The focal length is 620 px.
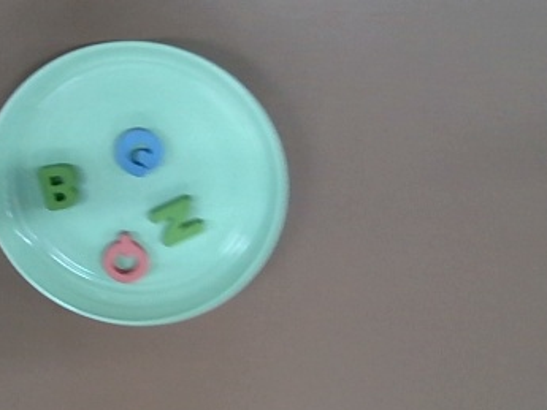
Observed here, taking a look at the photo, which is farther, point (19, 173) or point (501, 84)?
point (501, 84)

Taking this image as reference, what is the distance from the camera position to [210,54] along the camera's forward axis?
396 mm

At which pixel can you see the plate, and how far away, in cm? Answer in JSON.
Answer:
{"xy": [49, 102], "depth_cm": 38.5}

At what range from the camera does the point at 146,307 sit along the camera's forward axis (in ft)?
1.437

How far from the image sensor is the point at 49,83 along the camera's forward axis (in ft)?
1.221

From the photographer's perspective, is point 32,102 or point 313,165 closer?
point 32,102

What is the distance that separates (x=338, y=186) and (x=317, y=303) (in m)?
0.094

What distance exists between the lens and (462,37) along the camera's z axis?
0.413m

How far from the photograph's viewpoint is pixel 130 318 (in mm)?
434

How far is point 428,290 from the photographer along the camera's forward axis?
47.9 centimetres

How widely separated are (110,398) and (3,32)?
291 mm

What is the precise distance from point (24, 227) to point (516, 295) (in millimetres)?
368

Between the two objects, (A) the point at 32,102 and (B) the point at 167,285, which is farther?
(B) the point at 167,285

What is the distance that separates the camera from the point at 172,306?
0.438 meters

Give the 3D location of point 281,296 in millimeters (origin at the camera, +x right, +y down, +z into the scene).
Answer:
(5, 69, 466)

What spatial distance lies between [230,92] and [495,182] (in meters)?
0.200

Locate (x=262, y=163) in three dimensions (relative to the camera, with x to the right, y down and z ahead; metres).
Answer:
(-0.008, -0.027, 0.414)

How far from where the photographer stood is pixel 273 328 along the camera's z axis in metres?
0.475
